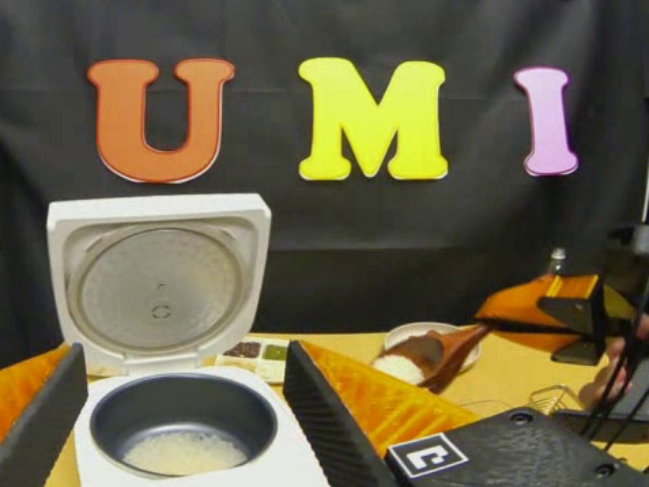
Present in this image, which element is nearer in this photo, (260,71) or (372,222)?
(260,71)

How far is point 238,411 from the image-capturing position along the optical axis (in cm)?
49.4

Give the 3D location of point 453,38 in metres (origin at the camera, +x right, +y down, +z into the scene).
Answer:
(0.329, -0.500, 0.872)

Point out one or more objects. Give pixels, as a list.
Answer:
- spoon (438, 346)
- white rice cooker (204, 482)

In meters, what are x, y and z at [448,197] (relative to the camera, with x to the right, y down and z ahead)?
(0.287, -0.105, 0.968)

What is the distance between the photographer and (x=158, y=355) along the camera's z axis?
1.622 feet

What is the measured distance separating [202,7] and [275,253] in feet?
2.043

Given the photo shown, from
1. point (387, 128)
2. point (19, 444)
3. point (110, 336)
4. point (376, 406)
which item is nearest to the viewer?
point (19, 444)

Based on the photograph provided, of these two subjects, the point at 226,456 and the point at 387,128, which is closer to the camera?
the point at 226,456

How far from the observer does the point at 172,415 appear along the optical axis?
50.1 centimetres

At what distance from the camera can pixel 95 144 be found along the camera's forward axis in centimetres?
78.5

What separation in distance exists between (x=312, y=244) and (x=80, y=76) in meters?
0.647

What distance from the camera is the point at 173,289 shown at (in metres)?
0.455

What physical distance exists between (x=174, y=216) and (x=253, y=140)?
0.515m

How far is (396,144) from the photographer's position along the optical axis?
926 millimetres

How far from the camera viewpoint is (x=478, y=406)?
66.4cm

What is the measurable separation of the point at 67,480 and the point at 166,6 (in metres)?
0.979

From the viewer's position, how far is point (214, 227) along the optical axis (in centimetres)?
43.8
